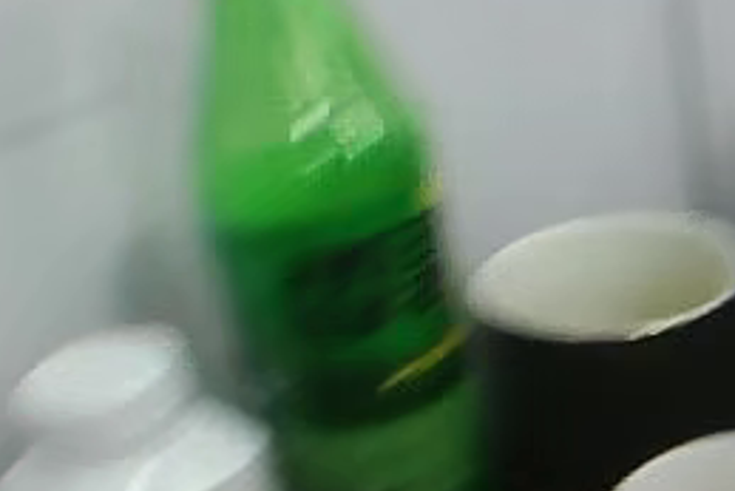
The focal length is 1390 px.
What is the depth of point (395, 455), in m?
0.351
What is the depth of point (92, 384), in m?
0.338
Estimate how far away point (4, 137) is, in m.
0.374
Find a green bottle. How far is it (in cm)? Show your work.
Location: (322, 251)
Edges: (218, 255), (439, 193)
Apparent size = √((439 - 218)² + (255 - 193)²) = 230 px
Physical size ≈ 5.6 cm
Depth = focal length · physical size / apparent size = 1390 · 5.6 / 230 = 33.8 cm
